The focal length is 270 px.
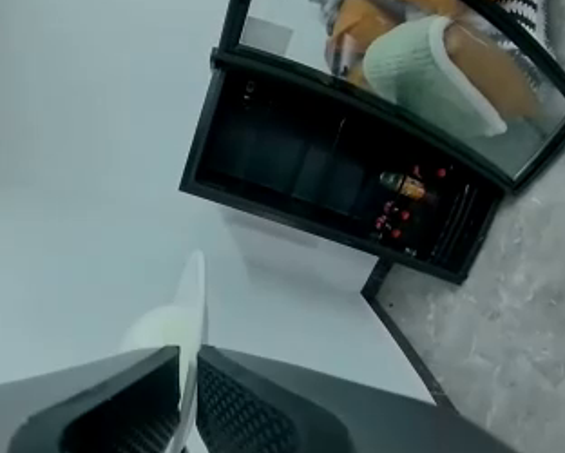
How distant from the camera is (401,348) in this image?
105.1cm

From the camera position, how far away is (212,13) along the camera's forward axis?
35.06 inches

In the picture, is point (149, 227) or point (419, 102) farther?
point (149, 227)

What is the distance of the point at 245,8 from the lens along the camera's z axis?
492 mm

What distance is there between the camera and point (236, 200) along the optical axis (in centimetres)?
71.8

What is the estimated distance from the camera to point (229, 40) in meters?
0.531

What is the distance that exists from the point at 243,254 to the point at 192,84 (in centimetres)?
75.5

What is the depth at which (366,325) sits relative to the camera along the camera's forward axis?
3.732ft

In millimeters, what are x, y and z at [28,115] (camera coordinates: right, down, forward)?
(-1130, -538, 843)

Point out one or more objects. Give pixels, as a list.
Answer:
- plate (192, 325)

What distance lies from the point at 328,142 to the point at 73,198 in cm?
112.9

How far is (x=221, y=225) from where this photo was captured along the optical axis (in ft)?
3.821

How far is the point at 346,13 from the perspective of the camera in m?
0.851

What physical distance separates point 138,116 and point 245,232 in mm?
675

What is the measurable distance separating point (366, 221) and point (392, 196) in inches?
5.33

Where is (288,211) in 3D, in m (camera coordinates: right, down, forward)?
(0.019, -0.043, 0.786)
